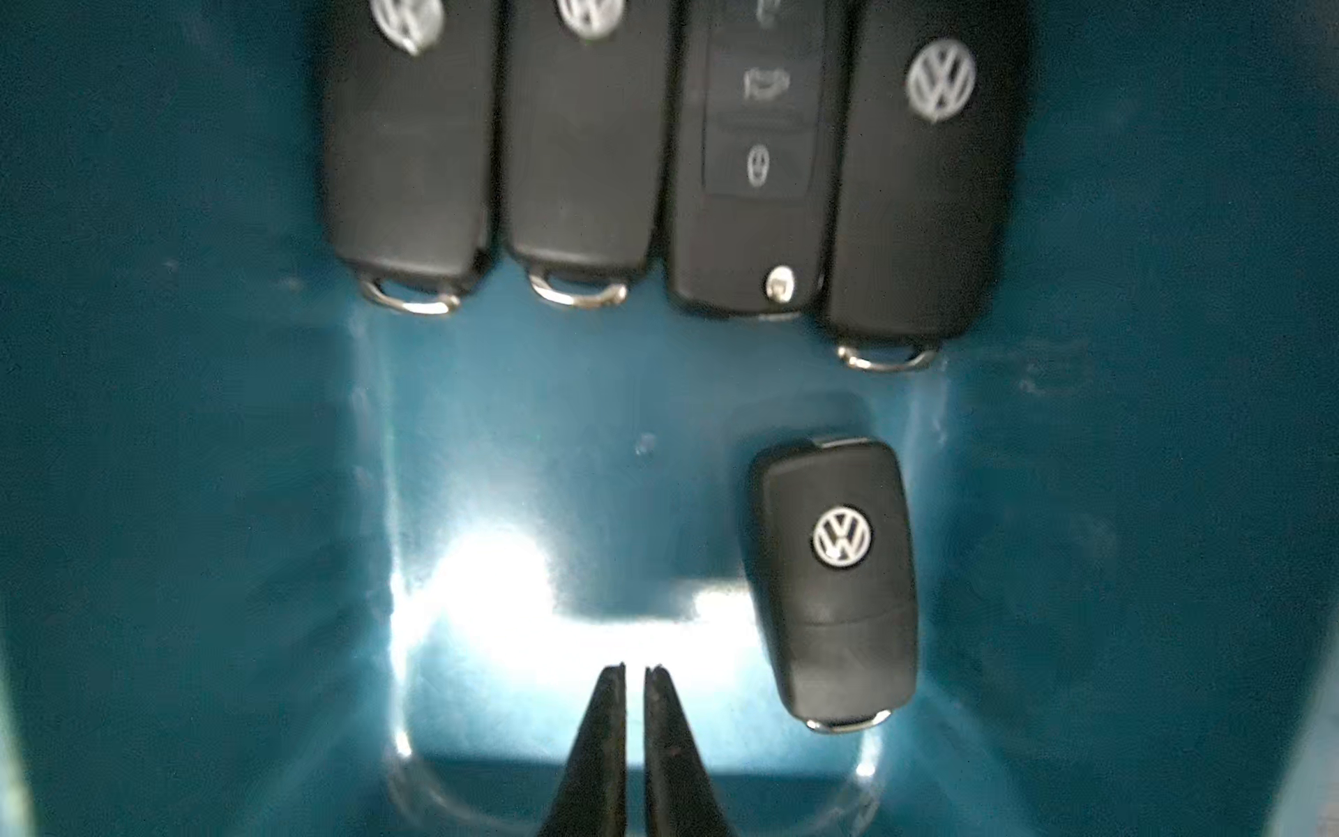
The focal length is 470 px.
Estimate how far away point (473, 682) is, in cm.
11.9
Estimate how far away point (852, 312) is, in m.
0.089
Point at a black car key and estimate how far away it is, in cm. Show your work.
Location: (834, 577)
Endpoints: (819, 443), (848, 730)
Span in the image = sqrt((848 - 819)**2 + (730 - 443)**2) = 288 px
Real span ~ 5.7 cm
Depth = focal length * real span / span in the image = 470 * 5.7 / 288 = 9.3 cm
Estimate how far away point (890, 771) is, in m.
0.123
